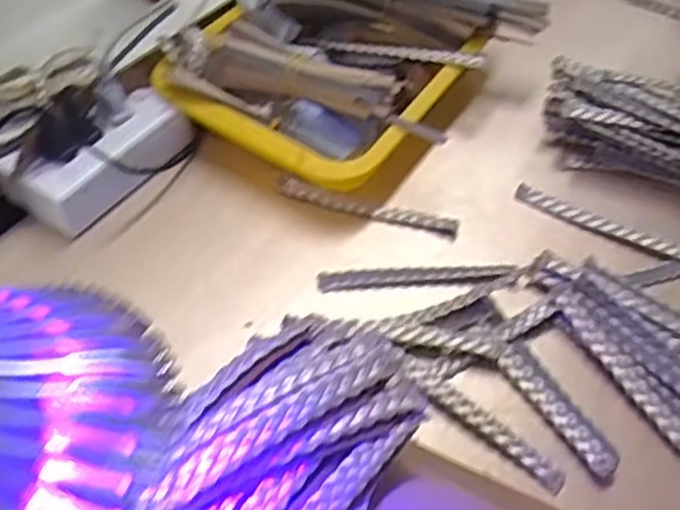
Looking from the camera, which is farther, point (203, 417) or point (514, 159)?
point (514, 159)

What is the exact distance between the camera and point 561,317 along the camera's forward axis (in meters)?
0.485

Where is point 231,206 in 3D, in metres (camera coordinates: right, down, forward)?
(-0.079, -0.036, 0.552)

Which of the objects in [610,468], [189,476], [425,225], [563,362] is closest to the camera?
[189,476]

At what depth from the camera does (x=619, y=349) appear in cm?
47.1

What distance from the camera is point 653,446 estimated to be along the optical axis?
1.457ft

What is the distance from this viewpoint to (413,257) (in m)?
0.524

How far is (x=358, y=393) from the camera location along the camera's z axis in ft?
1.020

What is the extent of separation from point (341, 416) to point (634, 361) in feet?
0.800

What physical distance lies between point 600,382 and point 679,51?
408 mm

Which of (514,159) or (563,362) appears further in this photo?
(514,159)

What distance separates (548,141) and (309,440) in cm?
37.8

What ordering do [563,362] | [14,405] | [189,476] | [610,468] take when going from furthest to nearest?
[563,362] > [610,468] > [189,476] > [14,405]

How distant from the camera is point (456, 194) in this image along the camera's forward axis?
55.6cm

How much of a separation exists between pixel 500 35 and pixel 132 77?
0.295 metres

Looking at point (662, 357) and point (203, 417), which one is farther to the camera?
point (662, 357)

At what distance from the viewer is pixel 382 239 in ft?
1.748

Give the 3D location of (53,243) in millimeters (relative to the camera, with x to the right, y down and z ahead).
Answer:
(-197, -8, 524)

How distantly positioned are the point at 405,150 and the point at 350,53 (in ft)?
0.314

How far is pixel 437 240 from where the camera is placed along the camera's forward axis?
531 millimetres

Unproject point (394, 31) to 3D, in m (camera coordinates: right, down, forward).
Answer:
(0.047, -0.193, 0.637)

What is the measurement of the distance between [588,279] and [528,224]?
2.88 inches

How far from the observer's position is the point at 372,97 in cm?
54.4
